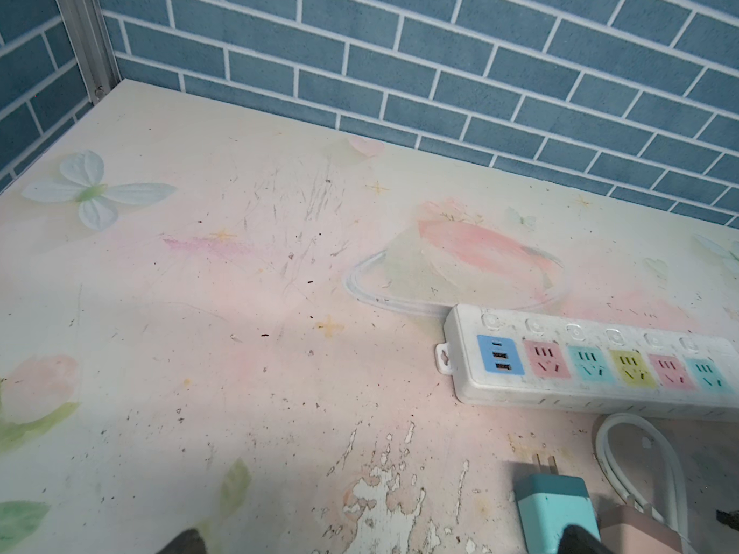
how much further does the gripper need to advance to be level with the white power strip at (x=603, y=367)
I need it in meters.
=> about 0.20m
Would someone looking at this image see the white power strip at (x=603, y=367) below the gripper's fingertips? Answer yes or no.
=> no
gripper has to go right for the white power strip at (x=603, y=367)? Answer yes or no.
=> yes
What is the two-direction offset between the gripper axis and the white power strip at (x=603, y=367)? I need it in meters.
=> 0.19m to the right, 0.08m down
